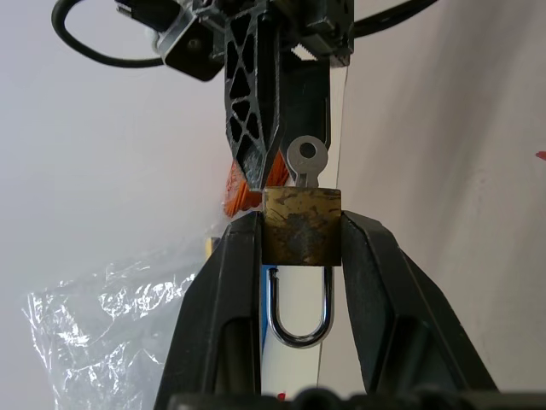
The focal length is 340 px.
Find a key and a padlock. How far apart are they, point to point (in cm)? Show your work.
Key: pixel (305, 162), depth ≈ 10.7 cm
Padlock: pixel (300, 225), depth ≈ 9.8 cm
Offset across the image ≈ 2.0 cm
Depth offset = 10.7 - 9.8 = 0.9 cm
Total distance = sqrt(offset across the image^2 + depth offset^2) = sqrt(2.0^2 + 0.9^2) = 2.2 cm
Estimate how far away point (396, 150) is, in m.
0.276
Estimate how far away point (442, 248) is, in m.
0.198
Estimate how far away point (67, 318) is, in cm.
52.0
